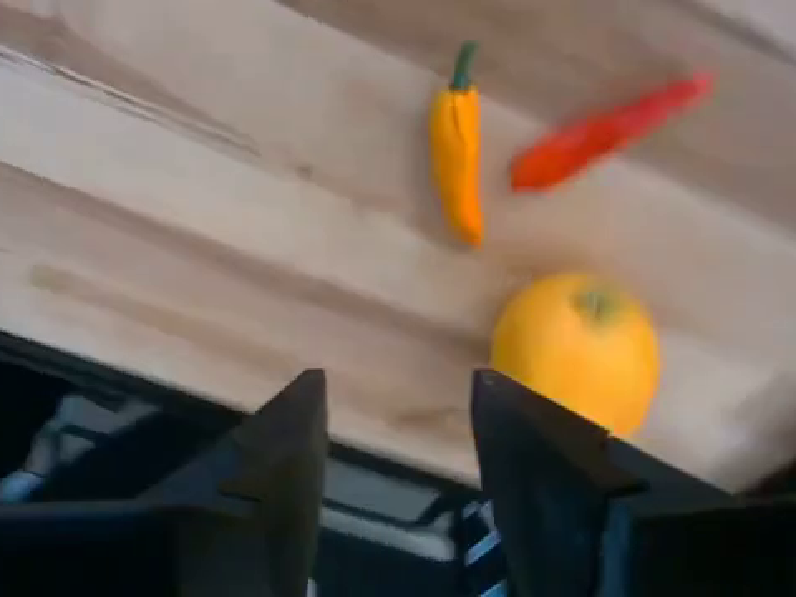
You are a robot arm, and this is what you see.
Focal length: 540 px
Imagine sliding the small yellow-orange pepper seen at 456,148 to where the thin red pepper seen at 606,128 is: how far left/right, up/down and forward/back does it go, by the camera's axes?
right: 42 mm, up: 4 mm, back: 6 mm
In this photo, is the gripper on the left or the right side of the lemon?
left
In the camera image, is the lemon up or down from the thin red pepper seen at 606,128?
down
